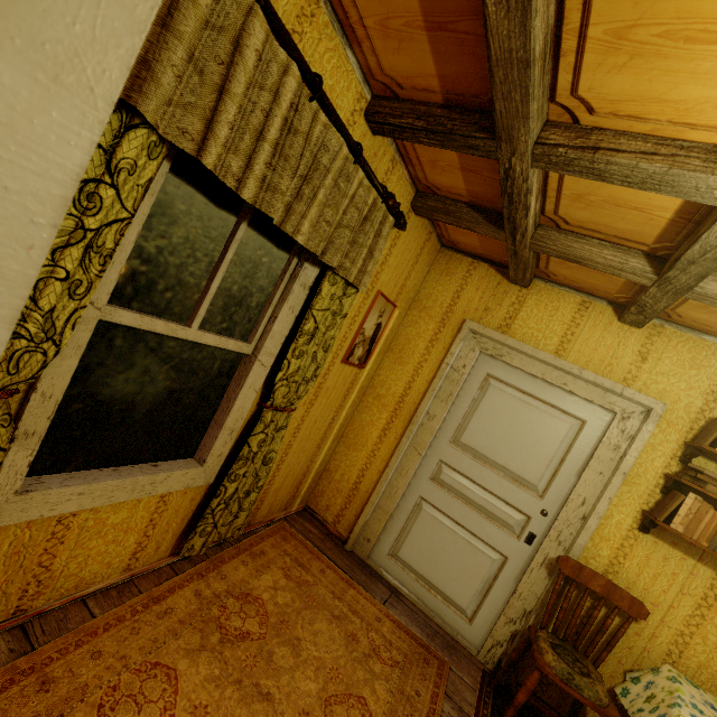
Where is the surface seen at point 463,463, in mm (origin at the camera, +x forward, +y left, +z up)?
(3078, -899, -899)

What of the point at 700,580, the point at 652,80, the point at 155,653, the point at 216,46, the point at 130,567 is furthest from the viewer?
the point at 700,580

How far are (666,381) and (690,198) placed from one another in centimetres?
173

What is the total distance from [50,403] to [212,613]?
5.00 feet

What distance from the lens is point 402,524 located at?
10.5 ft

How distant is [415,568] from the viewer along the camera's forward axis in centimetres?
311

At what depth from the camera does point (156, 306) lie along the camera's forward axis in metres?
1.52

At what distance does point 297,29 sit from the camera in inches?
54.1

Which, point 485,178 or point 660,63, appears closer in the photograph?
point 660,63

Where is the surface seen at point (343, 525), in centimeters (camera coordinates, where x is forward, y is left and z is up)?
(338, 14, -158)

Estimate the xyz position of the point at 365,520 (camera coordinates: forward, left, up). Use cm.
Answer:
(326, -7, -147)

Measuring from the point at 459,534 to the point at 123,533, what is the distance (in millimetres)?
2432

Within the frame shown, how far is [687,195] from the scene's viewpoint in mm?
1318

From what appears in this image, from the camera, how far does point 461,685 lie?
96.6 inches

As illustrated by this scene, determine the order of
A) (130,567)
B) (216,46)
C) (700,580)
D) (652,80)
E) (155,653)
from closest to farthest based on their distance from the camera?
(216,46), (652,80), (155,653), (130,567), (700,580)

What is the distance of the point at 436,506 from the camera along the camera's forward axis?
123 inches

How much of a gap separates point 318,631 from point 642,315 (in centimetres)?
298

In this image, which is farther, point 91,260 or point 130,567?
point 130,567

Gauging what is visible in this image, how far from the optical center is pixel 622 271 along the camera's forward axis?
2047 mm

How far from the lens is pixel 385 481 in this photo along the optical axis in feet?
10.6

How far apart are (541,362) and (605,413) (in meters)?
0.58

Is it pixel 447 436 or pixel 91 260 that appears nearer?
pixel 91 260

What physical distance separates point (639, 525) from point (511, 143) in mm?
2640
